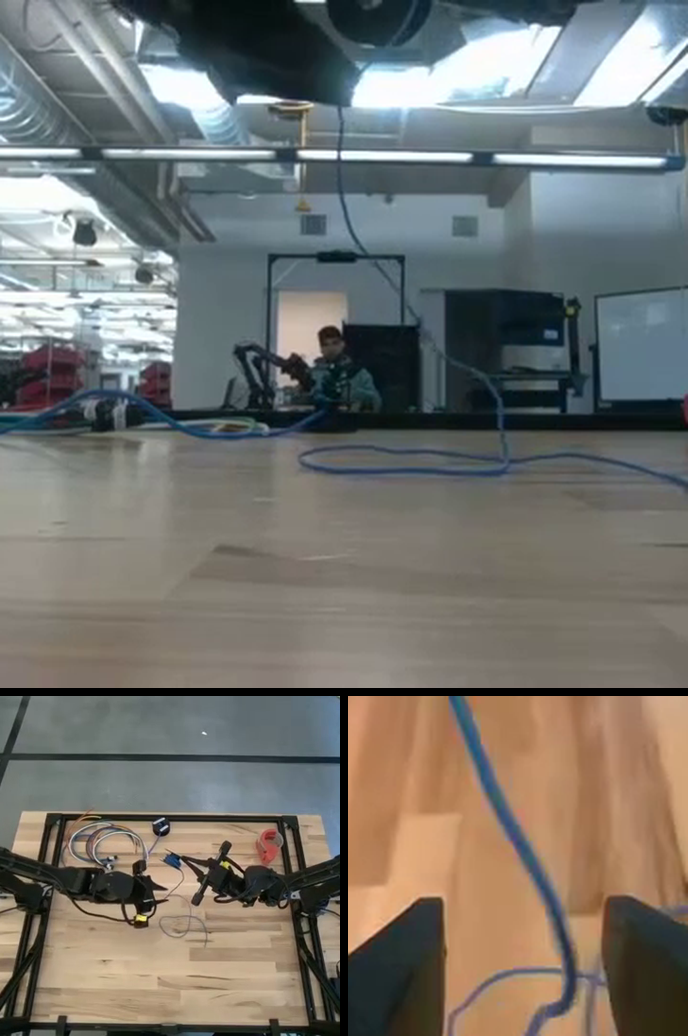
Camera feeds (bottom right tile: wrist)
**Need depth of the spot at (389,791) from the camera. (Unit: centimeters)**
about 42.9 cm

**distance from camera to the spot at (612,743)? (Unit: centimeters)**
about 42.8 cm

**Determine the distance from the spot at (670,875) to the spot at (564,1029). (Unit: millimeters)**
about 103 mm

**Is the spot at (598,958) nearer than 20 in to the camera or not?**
yep

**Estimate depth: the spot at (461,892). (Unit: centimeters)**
about 37.2 cm

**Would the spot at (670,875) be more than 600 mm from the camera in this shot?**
nope

